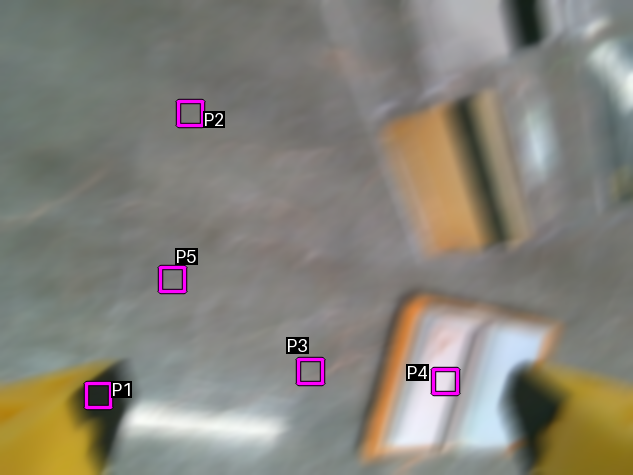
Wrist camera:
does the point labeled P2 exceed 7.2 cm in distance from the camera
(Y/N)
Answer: Y
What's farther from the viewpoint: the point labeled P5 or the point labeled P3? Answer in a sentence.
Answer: Measured from the camera, the farther of the point labeled P5 and the point labeled P3 is the point labeled P3.
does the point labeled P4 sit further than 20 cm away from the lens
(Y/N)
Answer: Y
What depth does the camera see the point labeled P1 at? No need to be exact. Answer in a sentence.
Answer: In camera coordinates, the point labeled P1 has a depth of 8 cm.
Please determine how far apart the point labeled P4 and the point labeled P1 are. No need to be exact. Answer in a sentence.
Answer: Going straight from the point labeled P4 to the point labeled P1 covers 23 cm.
